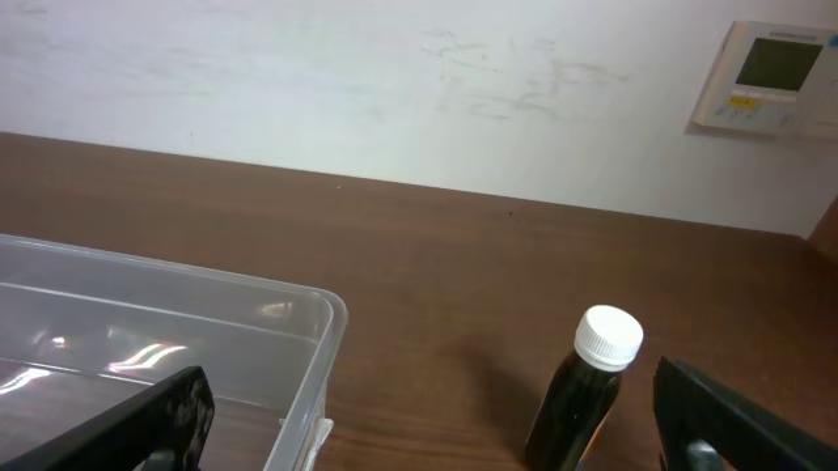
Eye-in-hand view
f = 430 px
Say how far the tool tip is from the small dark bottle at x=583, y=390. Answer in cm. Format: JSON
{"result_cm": 15.9}

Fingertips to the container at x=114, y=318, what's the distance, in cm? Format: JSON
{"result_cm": 25.1}

